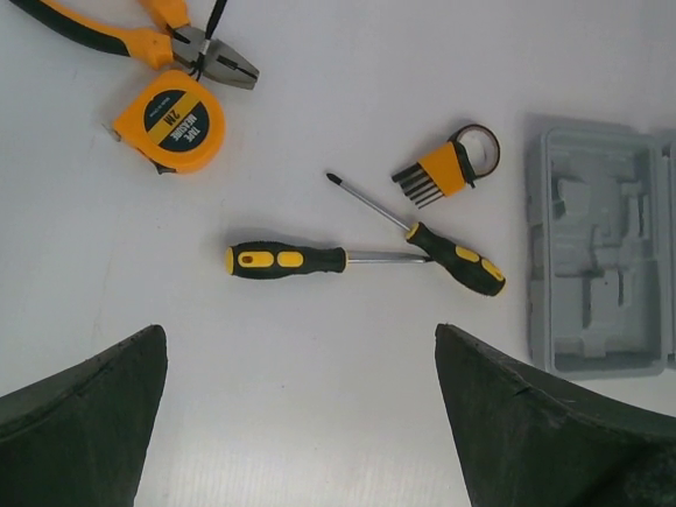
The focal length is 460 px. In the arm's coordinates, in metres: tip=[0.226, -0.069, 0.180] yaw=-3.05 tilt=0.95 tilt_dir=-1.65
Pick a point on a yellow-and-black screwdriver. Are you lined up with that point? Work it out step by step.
Yellow-and-black screwdriver: pixel (258, 259)
Where the gripper would land if it went straight down: (245, 320)
Gap right in the picture ≈ 0.006 m
Gap up in the picture ≈ 0.040 m
Picture right, in the arm's axes = (cos(yaw), sin(yaw)) = (cos(-3.05), sin(-3.05)) = (-0.996, -0.091)
Picture up, in the arm's axes = (-sin(yaw), cos(yaw)) = (0.091, -0.996)
Move = gap right * picture right + gap up * picture up = 0.006 * (-0.996, -0.091) + 0.040 * (0.091, -0.996) = (-0.002, -0.040) m
Goal = tip + move = (0.226, -0.069) + (-0.002, -0.040) = (0.224, -0.109) m
Distance to move = sqrt((-0.002)^2 + (-0.040)^2) = 0.040 m
Lined up (within 0.02 m)? 0.040 >= 0.02, so no
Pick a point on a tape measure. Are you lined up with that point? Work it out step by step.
Tape measure: pixel (175, 122)
Where the gripper would land if it went straight down: (245, 320)
Gap right in the picture ≈ -0.048 m
Gap up in the picture ≈ 0.127 m
Picture right, in the arm's axes = (cos(yaw), sin(yaw)) = (cos(-3.05), sin(-3.05)) = (-0.996, -0.091)
Picture up, in the arm's axes = (-sin(yaw), cos(yaw)) = (0.091, -0.996)
Move = gap right * picture right + gap up * picture up = -0.048 * (-0.996, -0.091) + 0.127 * (0.091, -0.996) = (0.059, -0.122) m
Goal = tip + move = (0.226, -0.069) + (0.059, -0.122) = (0.285, -0.191) m
Distance to move = sqrt(0.059^2 + (-0.122)^2) = 0.136 m
Lined up (within 0.02 m)? 0.136 >= 0.02, so no
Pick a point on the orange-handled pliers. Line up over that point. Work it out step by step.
Orange-handled pliers: pixel (182, 43)
Where the gripper would land if it went straight down: (245, 320)
Gap right in the picture ≈ -0.044 m
Gap up in the picture ≈ 0.181 m
Picture right, in the arm's axes = (cos(yaw), sin(yaw)) = (cos(-3.05), sin(-3.05)) = (-0.996, -0.091)
Picture up, in the arm's axes = (-sin(yaw), cos(yaw)) = (0.091, -0.996)
Move = gap right * picture right + gap up * picture up = -0.044 * (-0.996, -0.091) + 0.181 * (0.091, -0.996) = (0.060, -0.176) m
Goal = tip + move = (0.226, -0.069) + (0.060, -0.176) = (0.286, -0.245) m
Distance to move = sqrt(0.060^2 + (-0.176)^2) = 0.186 m
Already lined up (within 0.02 m)? 0.186 >= 0.02, so no
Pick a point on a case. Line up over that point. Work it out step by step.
Case: pixel (599, 181)
Where the gripper would land if it went straight down: (245, 320)
Gap right in the picture ≈ 0.296 m
Gap up in the picture ≈ 0.113 m
Picture right, in the arm's axes = (cos(yaw), sin(yaw)) = (cos(-3.05), sin(-3.05)) = (-0.996, -0.091)
Picture up, in the arm's axes = (-sin(yaw), cos(yaw)) = (0.091, -0.996)
Move = gap right * picture right + gap up * picture up = 0.296 * (-0.996, -0.091) + 0.113 * (0.091, -0.996) = (-0.285, -0.139) m
Goal = tip + move = (0.226, -0.069) + (-0.285, -0.139) = (-0.059, -0.208) m
Distance to move = sqrt((-0.285)^2 + (-0.139)^2) = 0.317 m
Already lined up (within 0.02 m)? 0.317 >= 0.02, so no
